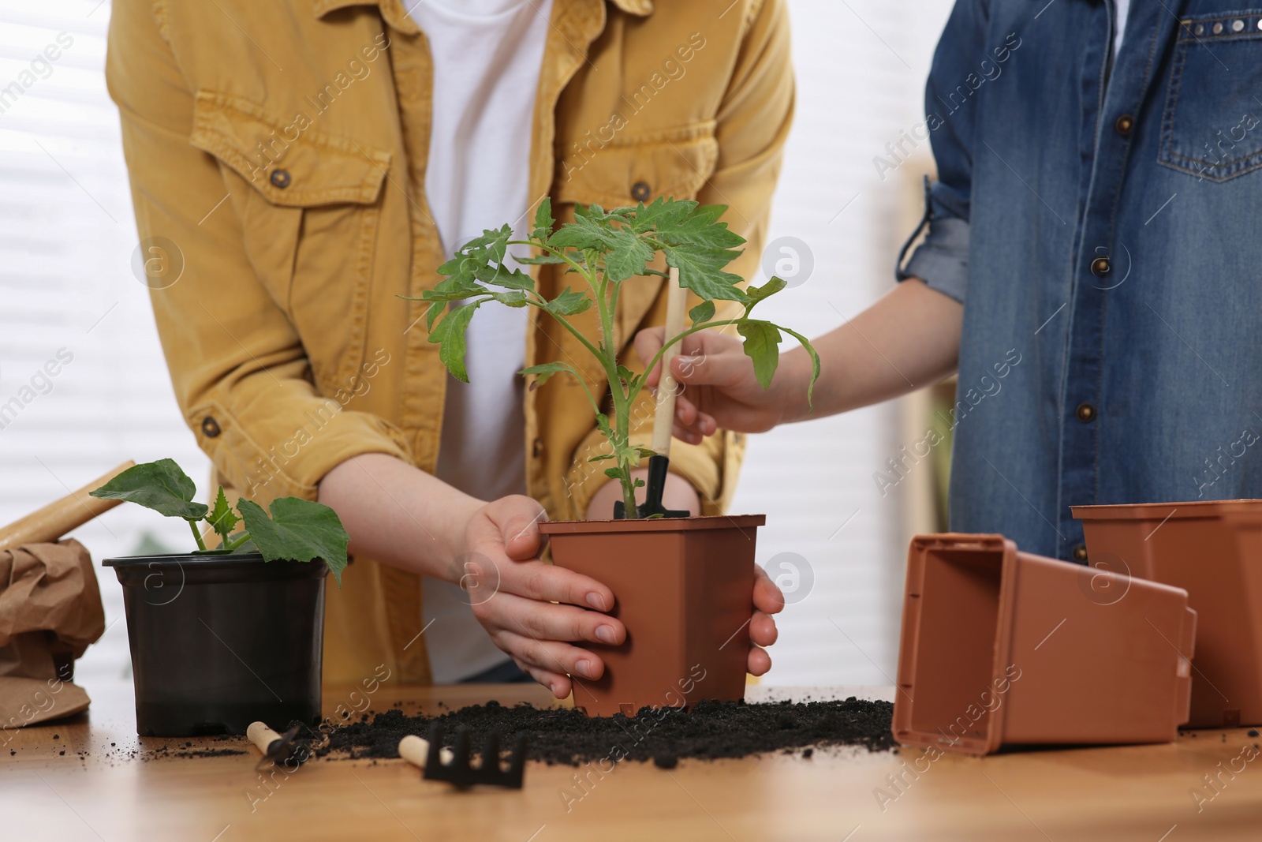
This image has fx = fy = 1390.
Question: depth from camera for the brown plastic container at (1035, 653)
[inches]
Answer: Its depth is about 26.3 in.

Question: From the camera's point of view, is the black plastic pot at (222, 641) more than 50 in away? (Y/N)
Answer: N

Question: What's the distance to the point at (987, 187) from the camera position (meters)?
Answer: 1.125 m or so.

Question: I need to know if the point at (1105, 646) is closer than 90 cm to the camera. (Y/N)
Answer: Y

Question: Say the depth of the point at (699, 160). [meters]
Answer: About 1.174 m from the camera.

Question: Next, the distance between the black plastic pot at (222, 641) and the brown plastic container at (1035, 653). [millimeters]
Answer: Around 445 mm, point to point.

